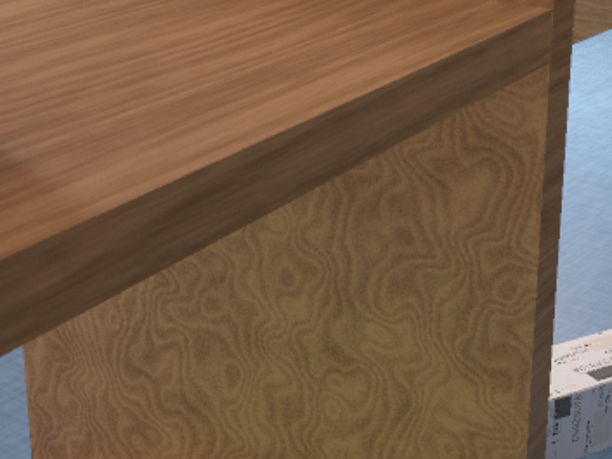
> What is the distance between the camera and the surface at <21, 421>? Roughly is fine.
The range from the camera to the surface at <21, 421> is 725 millimetres.
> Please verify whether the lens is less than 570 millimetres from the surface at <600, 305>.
Nope
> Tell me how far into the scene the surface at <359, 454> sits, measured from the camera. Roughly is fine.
Looking through the camera, the surface at <359, 454> is about 525 millimetres away.
